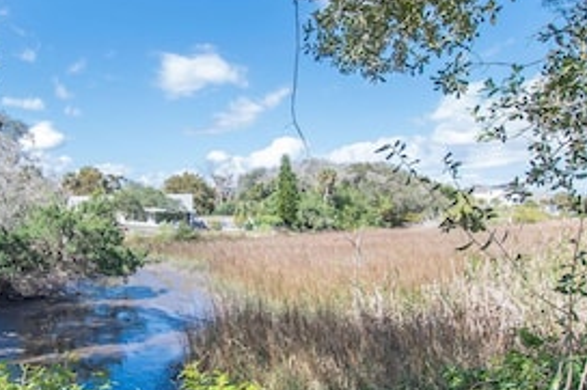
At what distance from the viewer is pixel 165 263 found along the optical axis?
22.4 meters

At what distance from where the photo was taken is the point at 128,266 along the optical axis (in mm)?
15372

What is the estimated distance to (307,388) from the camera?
5.27 meters

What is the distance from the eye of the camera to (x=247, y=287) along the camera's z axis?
425 inches

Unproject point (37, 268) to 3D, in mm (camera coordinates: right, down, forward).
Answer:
(-6410, 1841, 13007)

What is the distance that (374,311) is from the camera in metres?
7.28

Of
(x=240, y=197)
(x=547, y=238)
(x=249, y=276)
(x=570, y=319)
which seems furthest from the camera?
(x=240, y=197)

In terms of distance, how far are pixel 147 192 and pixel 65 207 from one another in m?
40.4

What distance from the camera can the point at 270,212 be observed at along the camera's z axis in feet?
130

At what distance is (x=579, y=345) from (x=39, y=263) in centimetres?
1282

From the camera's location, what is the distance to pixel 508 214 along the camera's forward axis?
262cm

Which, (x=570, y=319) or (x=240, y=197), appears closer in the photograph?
(x=570, y=319)

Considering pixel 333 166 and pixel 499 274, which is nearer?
pixel 499 274

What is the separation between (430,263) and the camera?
374 inches

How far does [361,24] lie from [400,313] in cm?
490

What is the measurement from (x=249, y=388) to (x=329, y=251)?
10.6 m

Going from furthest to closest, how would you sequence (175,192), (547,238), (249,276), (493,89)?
(175,192), (249,276), (547,238), (493,89)

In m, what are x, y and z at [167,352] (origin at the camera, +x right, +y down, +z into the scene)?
(-2.06, 2.52, 8.61)

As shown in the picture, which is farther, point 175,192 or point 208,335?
point 175,192

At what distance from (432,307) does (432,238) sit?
6.68m

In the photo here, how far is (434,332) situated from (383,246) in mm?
6893

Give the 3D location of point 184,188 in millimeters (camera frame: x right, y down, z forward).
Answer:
(-13446, -689, 65305)

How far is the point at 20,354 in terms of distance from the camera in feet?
26.5
